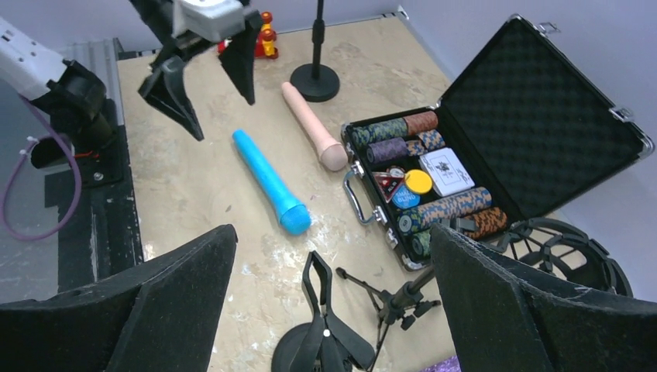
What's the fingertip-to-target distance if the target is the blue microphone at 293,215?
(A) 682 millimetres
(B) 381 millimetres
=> B
